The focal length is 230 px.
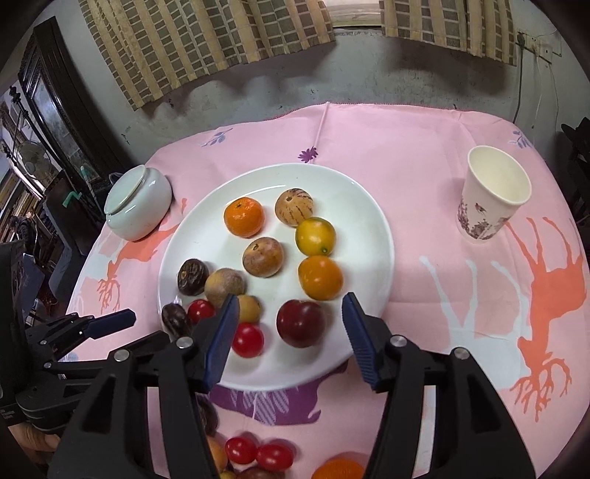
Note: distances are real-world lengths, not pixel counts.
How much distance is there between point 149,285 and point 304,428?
266 mm

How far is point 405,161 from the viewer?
258 millimetres

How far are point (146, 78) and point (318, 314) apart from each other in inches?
39.21

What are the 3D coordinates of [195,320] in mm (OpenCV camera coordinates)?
(-92, 75, 193)

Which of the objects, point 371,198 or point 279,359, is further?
point 371,198

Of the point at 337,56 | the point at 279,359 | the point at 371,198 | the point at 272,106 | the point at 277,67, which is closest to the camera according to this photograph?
the point at 279,359

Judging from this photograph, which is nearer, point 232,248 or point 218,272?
point 218,272

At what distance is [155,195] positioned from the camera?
31.5cm

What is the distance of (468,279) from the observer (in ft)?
0.553

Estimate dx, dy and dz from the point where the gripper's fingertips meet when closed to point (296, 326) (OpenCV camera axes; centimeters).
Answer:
(0.2, 2.8, 3.2)

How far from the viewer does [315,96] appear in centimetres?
73.7

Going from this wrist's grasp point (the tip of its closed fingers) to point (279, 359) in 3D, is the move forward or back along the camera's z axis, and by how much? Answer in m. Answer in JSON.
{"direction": "forward", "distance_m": 0.051}

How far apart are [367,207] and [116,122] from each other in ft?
4.775

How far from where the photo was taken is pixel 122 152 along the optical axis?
104.8cm

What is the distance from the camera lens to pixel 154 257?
0.952 ft

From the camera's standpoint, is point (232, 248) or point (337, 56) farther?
point (337, 56)

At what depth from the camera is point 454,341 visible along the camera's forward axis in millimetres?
147

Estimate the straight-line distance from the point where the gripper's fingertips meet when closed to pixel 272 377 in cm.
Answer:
8.2

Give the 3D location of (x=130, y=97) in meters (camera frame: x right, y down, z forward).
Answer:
(-0.734, -0.652, 0.670)

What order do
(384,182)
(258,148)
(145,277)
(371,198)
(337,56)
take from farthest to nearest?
(337,56) > (258,148) > (145,277) > (384,182) > (371,198)

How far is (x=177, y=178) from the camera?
0.377 metres

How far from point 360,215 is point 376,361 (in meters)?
0.174

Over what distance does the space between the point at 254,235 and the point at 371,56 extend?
74.7cm

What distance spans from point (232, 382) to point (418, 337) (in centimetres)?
16.2

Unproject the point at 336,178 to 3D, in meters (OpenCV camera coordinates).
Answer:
(0.050, -0.070, 0.246)

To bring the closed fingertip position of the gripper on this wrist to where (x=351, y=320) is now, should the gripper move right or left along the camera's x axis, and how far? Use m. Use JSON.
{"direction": "right", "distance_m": 0.027}

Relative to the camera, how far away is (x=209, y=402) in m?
0.175
